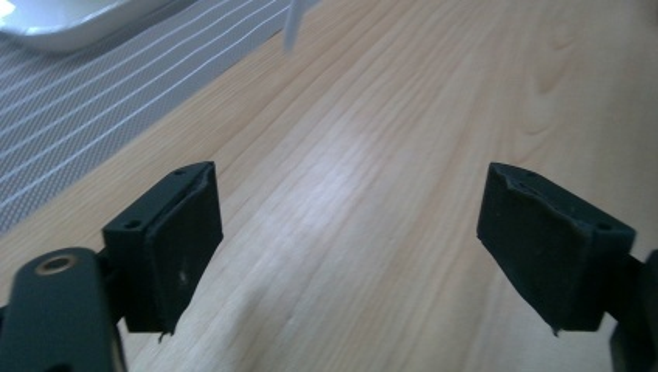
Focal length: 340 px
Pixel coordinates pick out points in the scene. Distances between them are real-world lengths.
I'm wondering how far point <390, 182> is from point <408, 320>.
2.5 in
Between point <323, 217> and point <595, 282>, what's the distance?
4.0 in
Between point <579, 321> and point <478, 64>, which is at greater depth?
point <478, 64>
